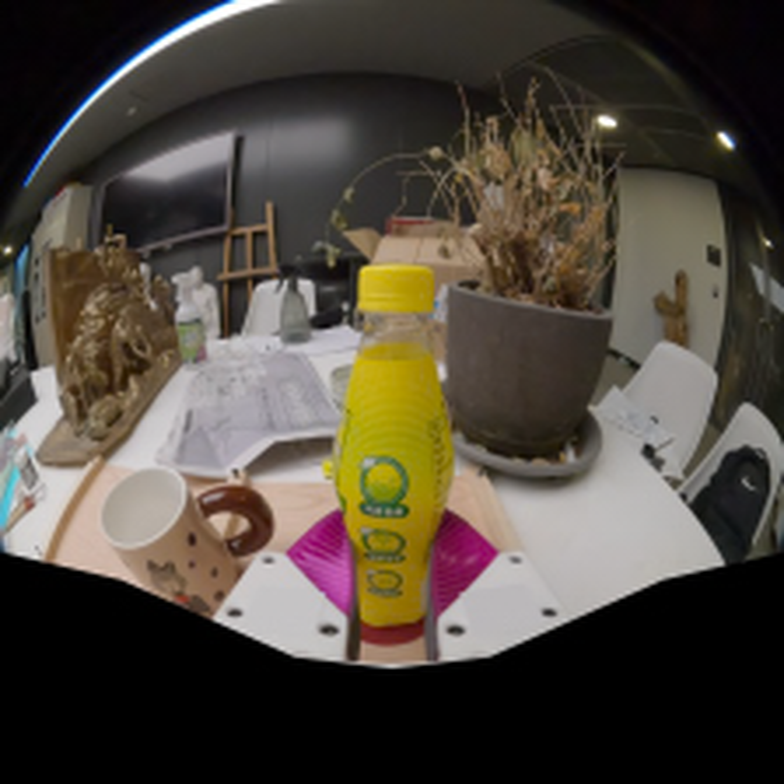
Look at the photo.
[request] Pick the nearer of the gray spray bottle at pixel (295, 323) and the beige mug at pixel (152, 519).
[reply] beige mug
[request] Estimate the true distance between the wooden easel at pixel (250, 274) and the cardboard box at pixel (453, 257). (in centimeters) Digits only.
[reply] 192.2
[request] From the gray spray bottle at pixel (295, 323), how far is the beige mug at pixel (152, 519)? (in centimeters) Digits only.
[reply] 64.6
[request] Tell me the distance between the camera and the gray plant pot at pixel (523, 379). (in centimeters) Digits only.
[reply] 30.2
